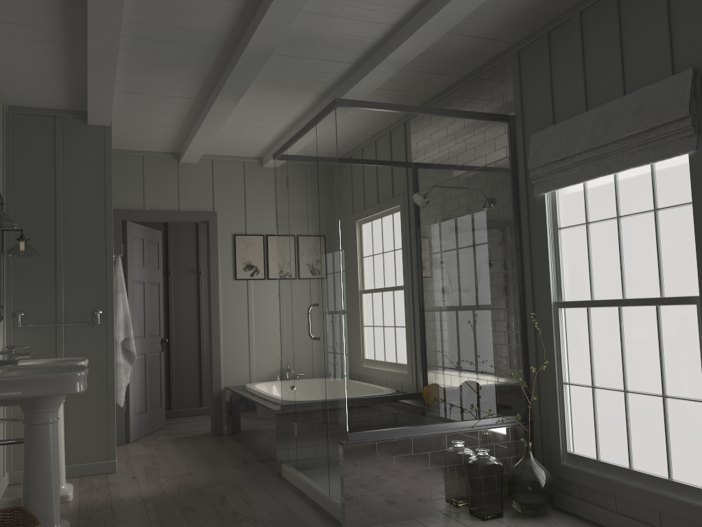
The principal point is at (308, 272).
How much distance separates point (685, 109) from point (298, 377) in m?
2.64

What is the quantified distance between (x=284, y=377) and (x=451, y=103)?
2.34 metres

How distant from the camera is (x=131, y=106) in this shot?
4.65 meters

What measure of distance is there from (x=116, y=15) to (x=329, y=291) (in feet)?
6.04

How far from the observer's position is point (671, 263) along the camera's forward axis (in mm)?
2839

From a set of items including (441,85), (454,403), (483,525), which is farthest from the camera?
(441,85)

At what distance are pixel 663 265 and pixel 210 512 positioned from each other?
2793 mm

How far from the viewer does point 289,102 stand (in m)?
4.68

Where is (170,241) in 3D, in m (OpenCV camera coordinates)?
(-1.64, -0.37, 7.18)

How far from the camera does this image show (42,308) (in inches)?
178

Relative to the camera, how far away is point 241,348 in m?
6.06

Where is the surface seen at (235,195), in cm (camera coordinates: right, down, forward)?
(-74, -78, 616)

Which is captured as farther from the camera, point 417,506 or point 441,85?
point 441,85

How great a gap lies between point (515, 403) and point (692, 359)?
3.78ft

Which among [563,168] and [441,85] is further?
[441,85]

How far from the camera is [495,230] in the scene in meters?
3.73

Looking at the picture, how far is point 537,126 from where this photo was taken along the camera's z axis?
360 cm

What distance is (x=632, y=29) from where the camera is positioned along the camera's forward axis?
117 inches

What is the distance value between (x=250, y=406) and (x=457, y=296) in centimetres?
224

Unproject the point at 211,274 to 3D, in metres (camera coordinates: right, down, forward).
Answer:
(-0.96, 0.01, 5.99)

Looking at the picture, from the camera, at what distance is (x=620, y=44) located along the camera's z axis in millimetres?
3031

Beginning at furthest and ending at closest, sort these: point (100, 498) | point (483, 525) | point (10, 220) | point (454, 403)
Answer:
1. point (100, 498)
2. point (454, 403)
3. point (483, 525)
4. point (10, 220)
